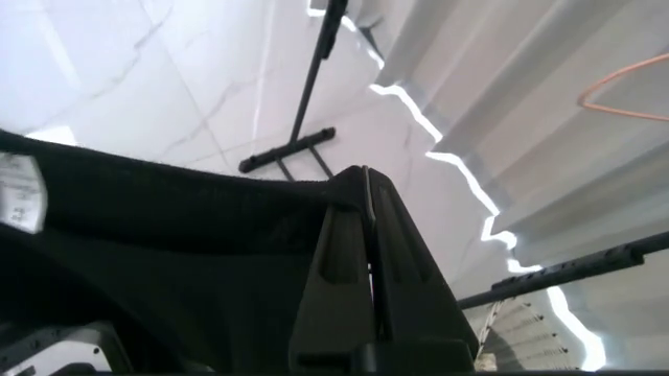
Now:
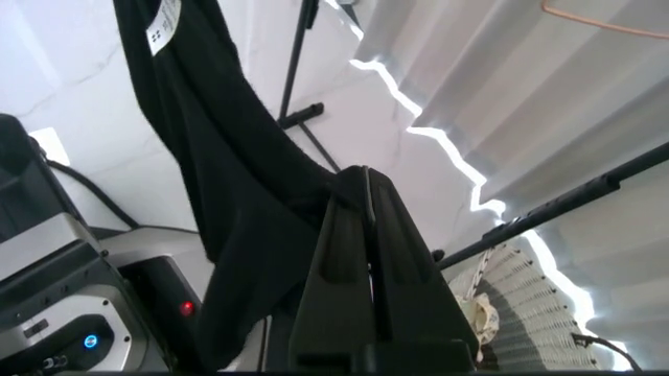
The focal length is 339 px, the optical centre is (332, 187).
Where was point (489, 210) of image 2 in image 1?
[500, 241]
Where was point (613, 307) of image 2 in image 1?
[625, 356]
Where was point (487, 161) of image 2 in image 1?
[504, 193]
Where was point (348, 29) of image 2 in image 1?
[365, 53]
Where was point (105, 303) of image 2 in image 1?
[95, 351]
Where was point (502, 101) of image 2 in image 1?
[519, 136]
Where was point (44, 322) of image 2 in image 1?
[31, 369]
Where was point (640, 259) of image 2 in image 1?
[659, 313]
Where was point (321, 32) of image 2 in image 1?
[339, 57]
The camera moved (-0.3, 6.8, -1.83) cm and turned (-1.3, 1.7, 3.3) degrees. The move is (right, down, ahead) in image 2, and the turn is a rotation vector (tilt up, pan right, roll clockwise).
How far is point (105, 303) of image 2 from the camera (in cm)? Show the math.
In image 1: (95, 351)
Lens distortion: small
With the camera's turn undone = (95, 351) rotated by (1.3, -1.7, -3.3) degrees = (92, 359)
Parallax in y = 359 − 303 = 56 px
Pixels from centre = 359 − 187 = 172 px
Depth = (focal length × move down − pixels from centre × move ahead) / parallax = (339 × 6.8 − 172 × (-1.83)) / 56 = (2305.2 − (-314.76)) / 56 = 2619.96 / 56 = 46.8 cm
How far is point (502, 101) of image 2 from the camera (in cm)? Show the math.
In image 1: (519, 136)
Lens distortion: small
With the camera's turn undone = (519, 136) rotated by (1.3, -1.7, -3.3) degrees = (503, 119)
Parallax in y = 119 − 101 = 18 px
Pixels from centre = 119 − 187 = -68 px
Depth = (focal length × move down − pixels from centre × move ahead) / parallax = (339 × 6.8 − (-68) × (-1.83)) / 18 = (2305.2 − 124.44) / 18 = 2180.76 / 18 = 121.2 cm
